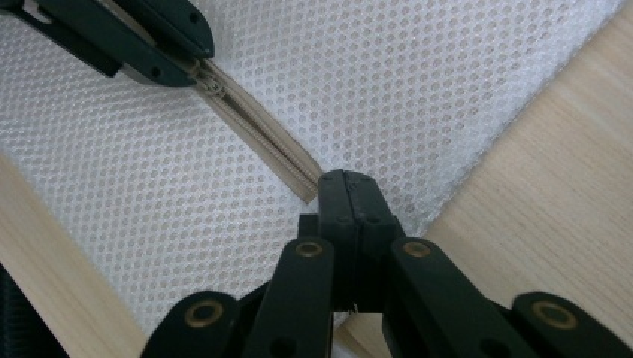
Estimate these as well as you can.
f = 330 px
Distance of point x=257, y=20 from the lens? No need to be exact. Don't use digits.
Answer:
thirteen centimetres
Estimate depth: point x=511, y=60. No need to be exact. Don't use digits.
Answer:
eleven centimetres
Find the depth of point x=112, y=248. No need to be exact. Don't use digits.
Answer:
thirteen centimetres
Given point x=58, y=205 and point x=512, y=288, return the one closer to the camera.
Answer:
point x=512, y=288
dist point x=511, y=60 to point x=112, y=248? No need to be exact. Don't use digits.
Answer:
sixteen centimetres
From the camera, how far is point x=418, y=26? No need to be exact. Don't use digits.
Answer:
twelve centimetres
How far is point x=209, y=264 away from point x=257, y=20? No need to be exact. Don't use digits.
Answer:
nine centimetres
